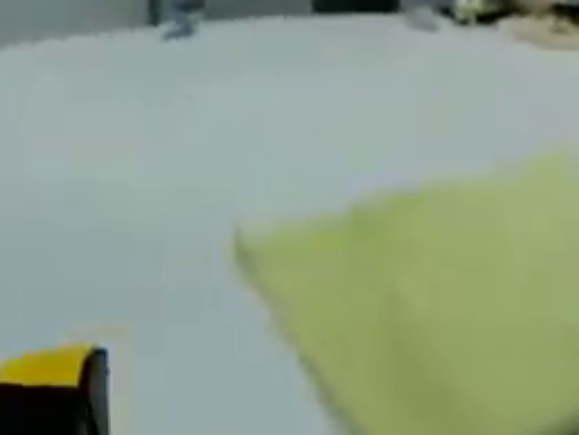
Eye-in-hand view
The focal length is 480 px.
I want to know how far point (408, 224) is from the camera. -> 363 millimeters.
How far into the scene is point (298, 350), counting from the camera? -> 266 millimeters.
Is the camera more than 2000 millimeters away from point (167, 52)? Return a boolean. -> False
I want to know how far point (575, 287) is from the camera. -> 288 millimeters.
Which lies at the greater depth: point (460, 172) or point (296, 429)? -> Point (460, 172).
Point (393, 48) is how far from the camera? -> 890 millimeters.
